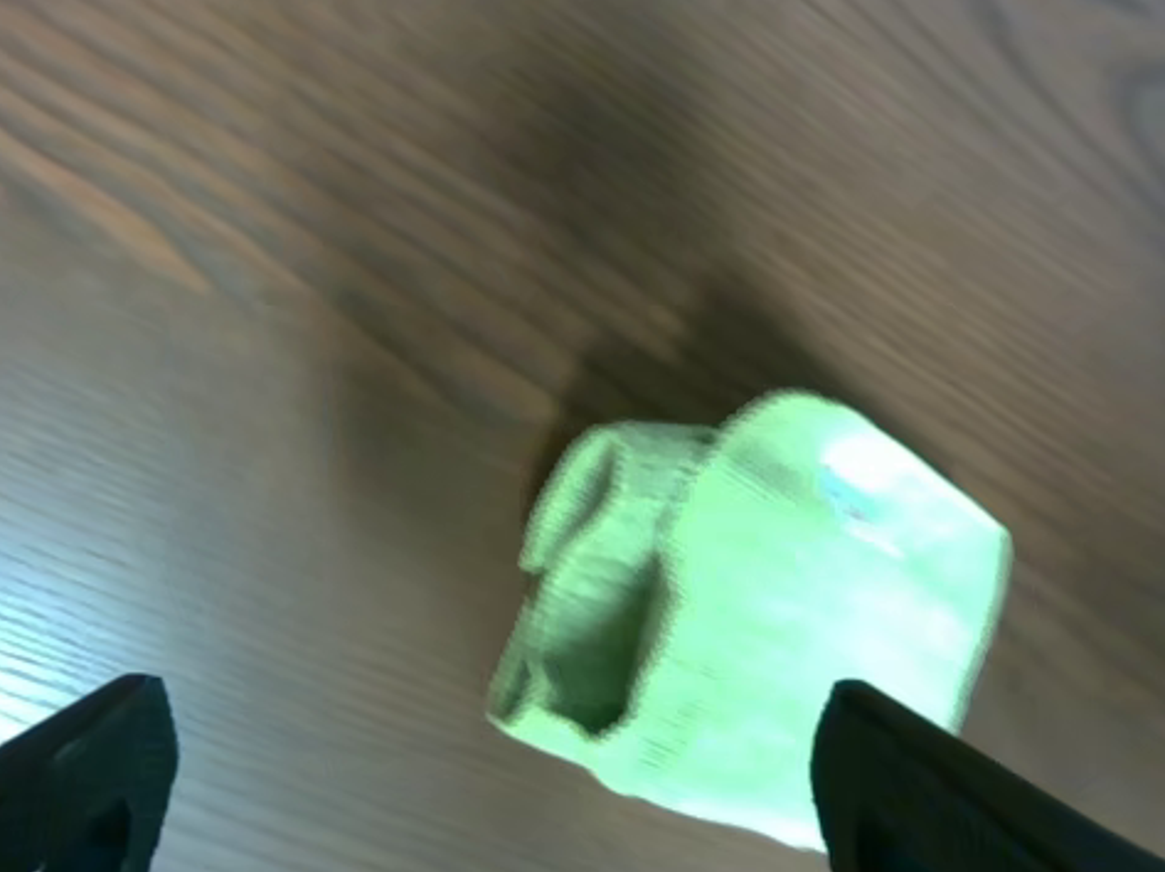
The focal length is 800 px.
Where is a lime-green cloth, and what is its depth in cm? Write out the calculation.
Pixel: (762, 557)
Edges: (685, 810), (818, 397)
Size in pixels = √((818 − 685)² + (810 − 397)²) = 434 px
Physical size ≈ 12.7 cm
Depth = focal length × physical size ÷ size in pixels = 800 × 12.7 ÷ 434 = 23.4 cm
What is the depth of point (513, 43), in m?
0.259
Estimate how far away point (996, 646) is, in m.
0.320
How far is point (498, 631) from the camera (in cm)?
25.6
